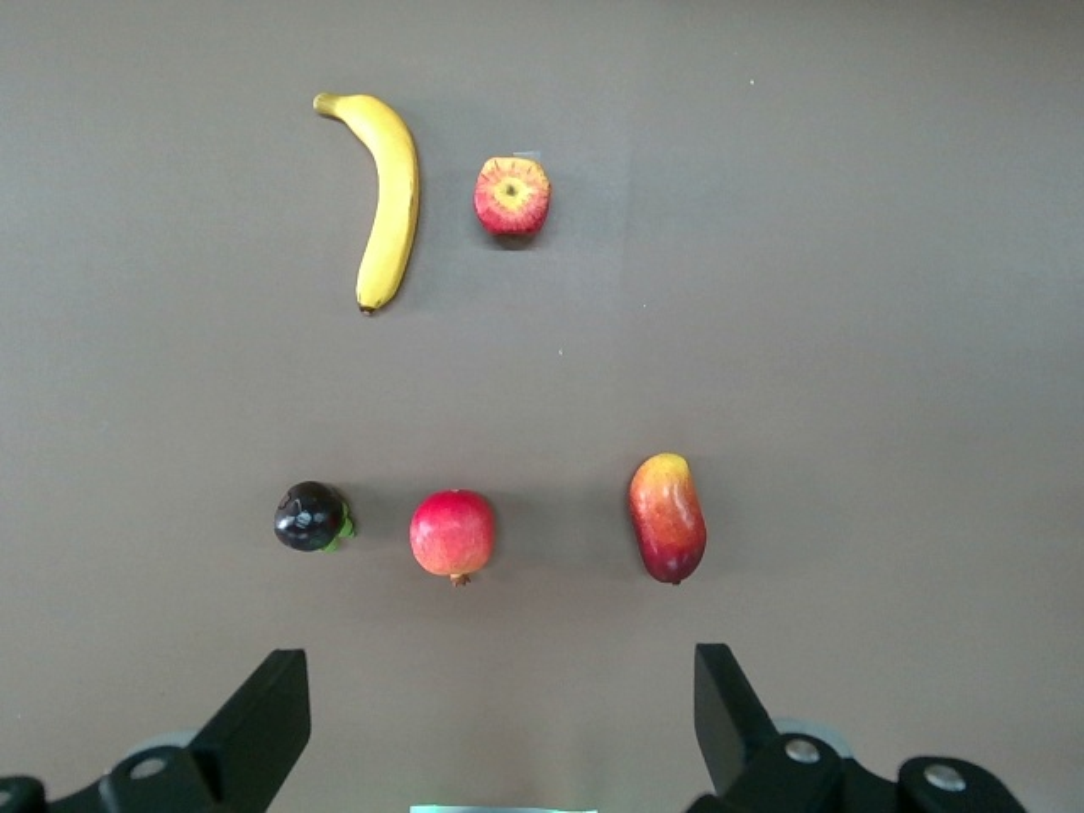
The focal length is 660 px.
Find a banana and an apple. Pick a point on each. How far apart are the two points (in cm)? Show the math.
Banana: at (387, 199), depth ≈ 55.9 cm
Apple: at (512, 199), depth ≈ 53.7 cm
Gap in the image plane ≈ 10.8 cm
Depth gap = 55.9 - 53.7 = 2.2 cm
Straight-line distance = √(gap in the image plane² + depth gap²) = √(10.8² + 2.2²) = 11.0 cm
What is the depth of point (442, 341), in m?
0.611
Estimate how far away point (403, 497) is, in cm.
63.1
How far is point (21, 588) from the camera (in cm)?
63.4
